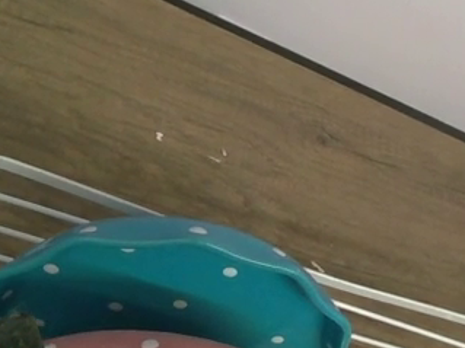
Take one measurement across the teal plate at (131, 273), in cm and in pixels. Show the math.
Physical span ~ 16.4 cm
Edge pixels: (13, 261), (351, 328)
Span in pixels = sqrt((351 - 13)**2 + (328 - 261)**2) = 345 px
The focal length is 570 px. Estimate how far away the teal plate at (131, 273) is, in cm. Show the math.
Depth = focal length * physical span / span in pixels = 570 * 16.4 / 345 = 27.1 cm
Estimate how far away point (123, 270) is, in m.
0.276
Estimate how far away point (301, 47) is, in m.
0.670
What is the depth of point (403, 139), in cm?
67.1
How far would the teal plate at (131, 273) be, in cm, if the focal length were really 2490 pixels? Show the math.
Depth = focal length * physical span / span in pixels = 2490 * 16.4 / 345 = 118.4 cm
